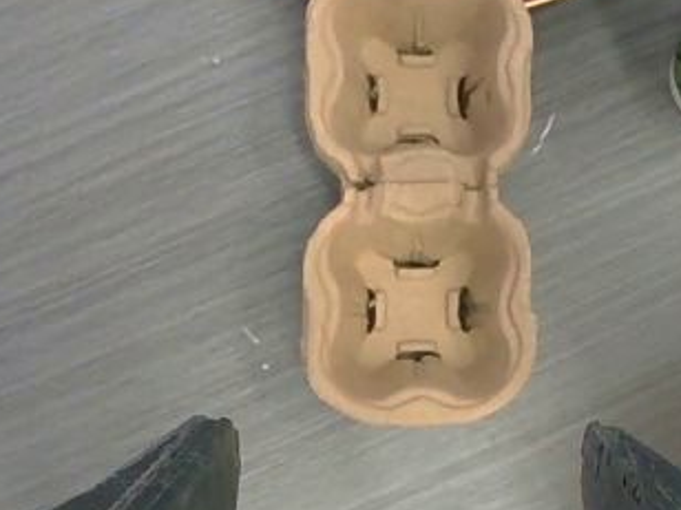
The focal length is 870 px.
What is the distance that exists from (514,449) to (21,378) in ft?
0.832

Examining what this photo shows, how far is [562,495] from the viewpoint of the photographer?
43.5 centimetres

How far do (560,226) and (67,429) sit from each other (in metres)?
0.274

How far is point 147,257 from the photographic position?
0.457 m

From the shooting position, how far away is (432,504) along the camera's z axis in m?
0.436

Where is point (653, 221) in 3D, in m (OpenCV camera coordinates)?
(0.167, -0.018, 0.452)

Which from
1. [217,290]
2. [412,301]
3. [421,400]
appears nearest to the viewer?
[421,400]

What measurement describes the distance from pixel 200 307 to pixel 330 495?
0.117m

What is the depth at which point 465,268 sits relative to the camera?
42.3cm

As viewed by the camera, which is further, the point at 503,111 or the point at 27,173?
the point at 27,173

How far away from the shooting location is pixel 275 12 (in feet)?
1.548

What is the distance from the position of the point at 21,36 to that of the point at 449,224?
247 mm

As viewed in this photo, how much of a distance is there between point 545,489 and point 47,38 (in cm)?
34.7

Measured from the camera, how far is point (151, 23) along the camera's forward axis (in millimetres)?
473

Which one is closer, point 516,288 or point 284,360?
point 516,288

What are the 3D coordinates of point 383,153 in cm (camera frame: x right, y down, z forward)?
(2.1, -4.7, 41.2)

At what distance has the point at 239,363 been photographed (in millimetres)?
449

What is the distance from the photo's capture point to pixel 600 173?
45.6 cm

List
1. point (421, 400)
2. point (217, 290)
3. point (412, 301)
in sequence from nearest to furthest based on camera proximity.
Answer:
point (421, 400), point (412, 301), point (217, 290)

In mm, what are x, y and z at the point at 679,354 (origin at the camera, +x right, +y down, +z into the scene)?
(179, 52, 442)

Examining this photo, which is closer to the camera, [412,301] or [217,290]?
[412,301]

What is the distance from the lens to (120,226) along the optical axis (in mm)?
460

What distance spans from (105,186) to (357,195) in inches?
5.70
